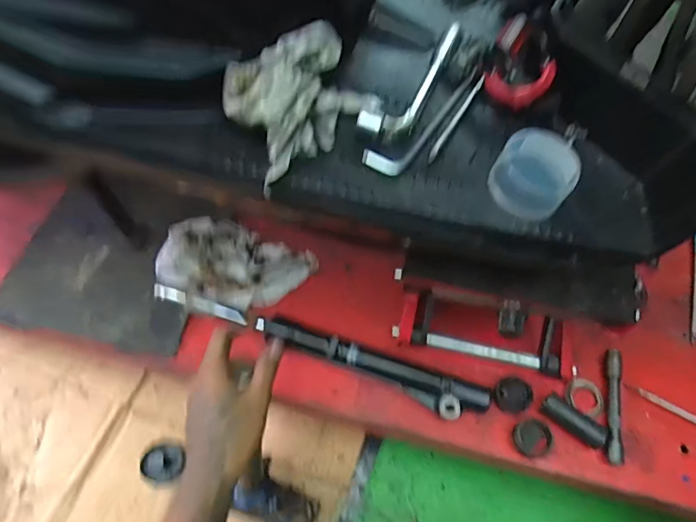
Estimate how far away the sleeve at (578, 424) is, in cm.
57.6
